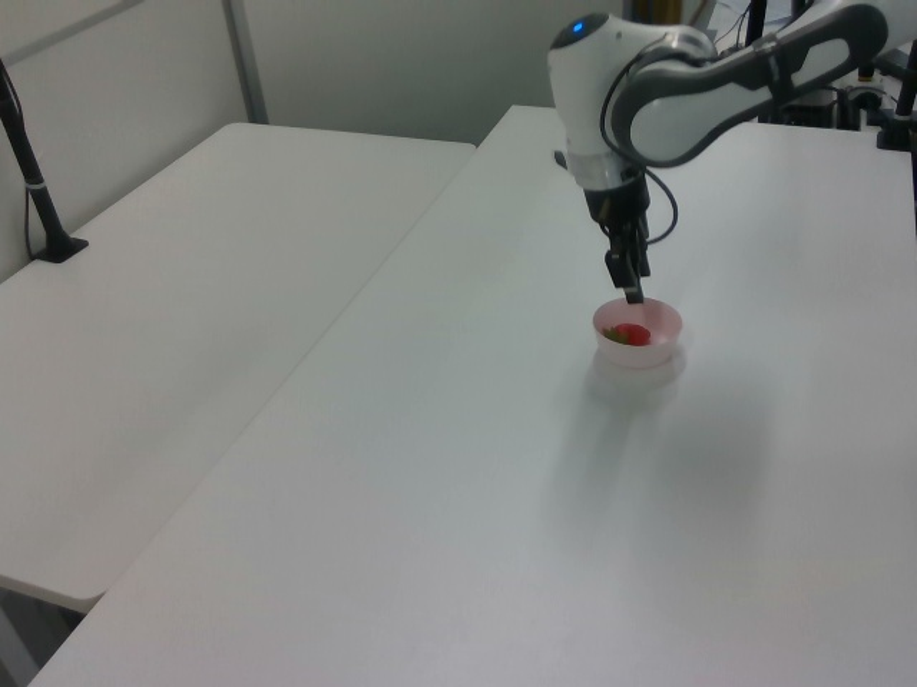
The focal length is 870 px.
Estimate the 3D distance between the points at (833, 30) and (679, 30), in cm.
18.0
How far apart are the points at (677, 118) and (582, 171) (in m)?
0.18
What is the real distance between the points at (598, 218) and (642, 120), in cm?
21.1
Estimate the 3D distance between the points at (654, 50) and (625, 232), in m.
0.23
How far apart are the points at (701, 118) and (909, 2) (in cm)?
20.2
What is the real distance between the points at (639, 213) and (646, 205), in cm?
1.5
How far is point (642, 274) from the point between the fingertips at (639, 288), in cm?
2.6
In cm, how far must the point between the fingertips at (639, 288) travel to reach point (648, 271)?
2.9
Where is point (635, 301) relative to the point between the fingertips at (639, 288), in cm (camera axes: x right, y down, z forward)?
-1.3, 1.9, -3.5
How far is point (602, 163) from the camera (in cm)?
99.4
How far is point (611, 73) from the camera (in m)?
0.94
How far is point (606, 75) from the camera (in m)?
0.94
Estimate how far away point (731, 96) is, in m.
0.83
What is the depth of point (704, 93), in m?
0.84
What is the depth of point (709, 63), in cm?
90.6
